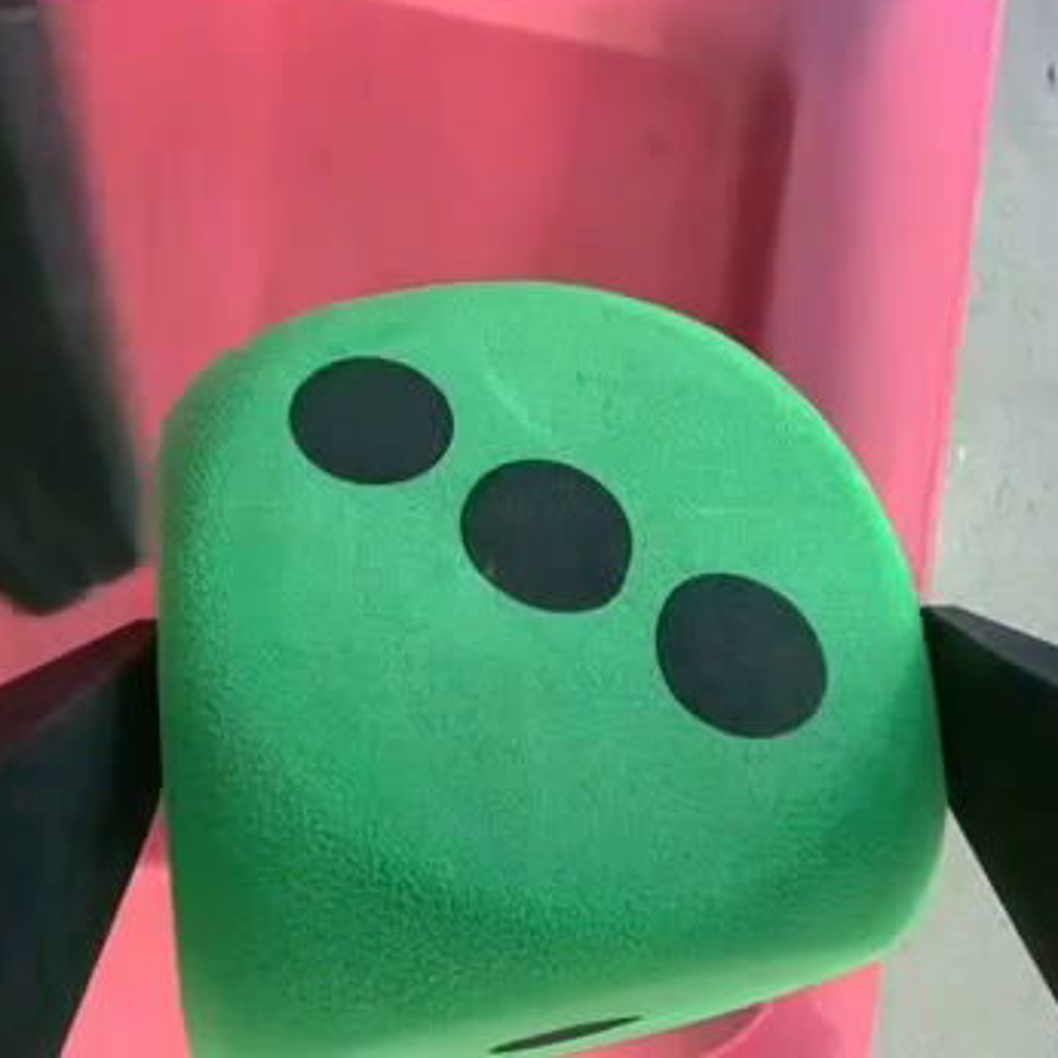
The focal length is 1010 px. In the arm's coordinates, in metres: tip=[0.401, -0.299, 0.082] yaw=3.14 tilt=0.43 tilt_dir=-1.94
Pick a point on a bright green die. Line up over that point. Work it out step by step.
Bright green die: at (541, 660)
Where the gripper would land: (572, 672)
Gap right in the picture ≈ -0.007 m
Gap up in the picture ≈ 0.004 m
Picture right, in the arm's axes = (cos(yaw), sin(yaw)) = (cos(3.14), sin(3.14)) = (-1.000, 0.002)
Picture up, in the arm's axes = (-sin(yaw), cos(yaw)) = (-0.002, -1.000)
Move = gap right · picture right + gap up · picture up = -0.007 · (-1.000, 0.002) + 0.004 · (-0.002, -1.000) = (0.007, -0.004) m
Goal = tip + move = (0.401, -0.299) + (0.007, -0.004) = (0.408, -0.303) m
Length of the move = √(0.007² + (-0.004)²) = 0.008 m
Lined up before moving (within 0.02 m)? 0.008 < 0.02, so yes
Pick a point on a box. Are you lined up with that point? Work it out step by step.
Box: at (415, 139)
Where the gripper would land: (572, 672)
Gap right in the picture ≈ -0.009 m
Gap up in the picture ≈ 0.092 m
Picture right, in the arm's axes = (cos(yaw), sin(yaw)) = (cos(3.14), sin(3.14)) = (-1.000, 0.002)
Picture up, in the arm's axes = (-sin(yaw), cos(yaw)) = (-0.002, -1.000)
Move = gap right · picture right + gap up · picture up = -0.009 · (-1.000, 0.002) + 0.092 · (-0.002, -1.000) = (0.009, -0.092) m
Goal = tip + move = (0.401, -0.299) + (0.009, -0.092) = (0.410, -0.391) m
Length of the move = √(0.009² + (-0.092)²) = 0.092 m
Lined up (within 0.02 m)? 0.092 ≥ 0.02, so no
